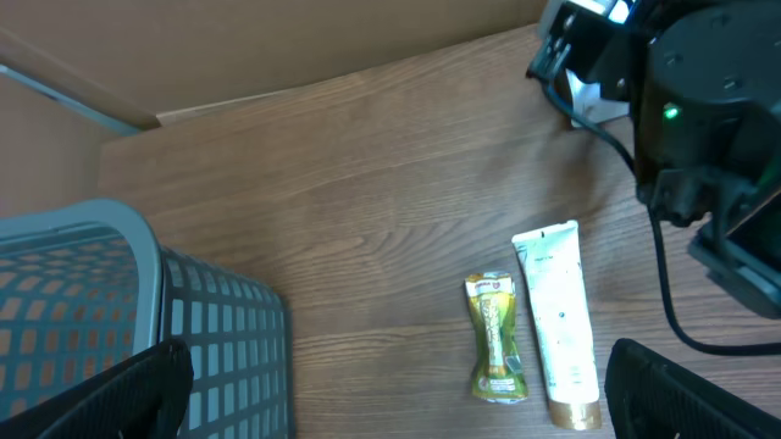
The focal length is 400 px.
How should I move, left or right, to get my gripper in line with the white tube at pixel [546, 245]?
right
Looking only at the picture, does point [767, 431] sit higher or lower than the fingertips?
lower
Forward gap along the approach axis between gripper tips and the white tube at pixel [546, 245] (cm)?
31.6 cm
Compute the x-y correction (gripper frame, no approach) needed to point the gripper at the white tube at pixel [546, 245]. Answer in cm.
right: 17.2 cm, down: 14.9 cm
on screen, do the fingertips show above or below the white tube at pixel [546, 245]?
below
